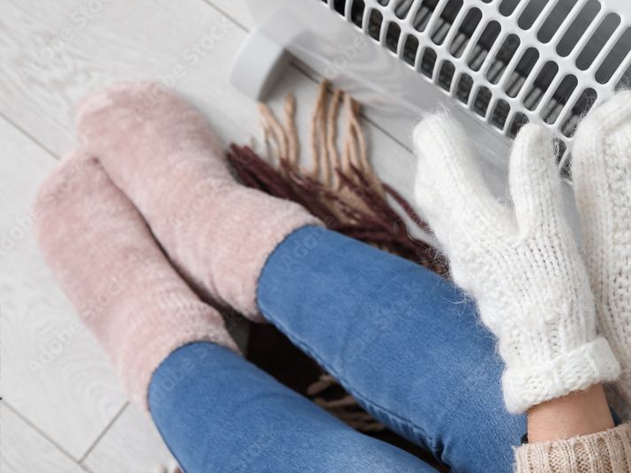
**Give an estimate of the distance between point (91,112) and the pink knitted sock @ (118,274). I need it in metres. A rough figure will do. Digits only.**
0.17

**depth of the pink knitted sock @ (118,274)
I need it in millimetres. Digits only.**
846

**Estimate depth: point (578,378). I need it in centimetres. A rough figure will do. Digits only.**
57

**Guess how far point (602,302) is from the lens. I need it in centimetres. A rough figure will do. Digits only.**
61

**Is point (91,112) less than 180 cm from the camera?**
yes

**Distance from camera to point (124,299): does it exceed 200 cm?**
no

